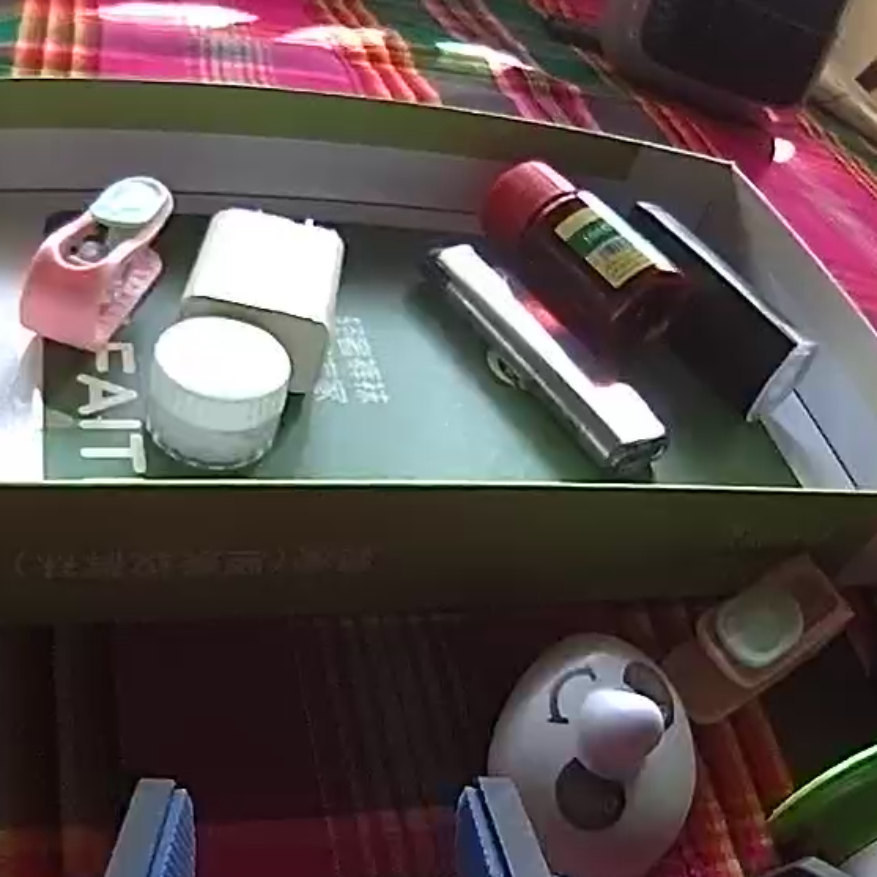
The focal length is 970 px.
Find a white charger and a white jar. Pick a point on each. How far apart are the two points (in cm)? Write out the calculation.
White charger: at (266, 268), depth ≈ 20.4 cm
White jar: at (219, 394), depth ≈ 17.7 cm
Difference in the image plane ≈ 3.3 cm
Depth difference = 20.4 − 17.7 = 2.7 cm
Straight-line distance = √(difference in the image plane² + depth difference²) = √(3.3² + 2.7²) = 4.3 cm
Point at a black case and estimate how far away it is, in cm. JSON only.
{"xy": [731, 323], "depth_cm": 23.8}
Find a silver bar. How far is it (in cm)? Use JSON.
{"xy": [550, 355], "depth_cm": 22.2}
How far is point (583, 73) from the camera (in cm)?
41.5
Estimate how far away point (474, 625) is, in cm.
18.2
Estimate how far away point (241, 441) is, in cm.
18.4
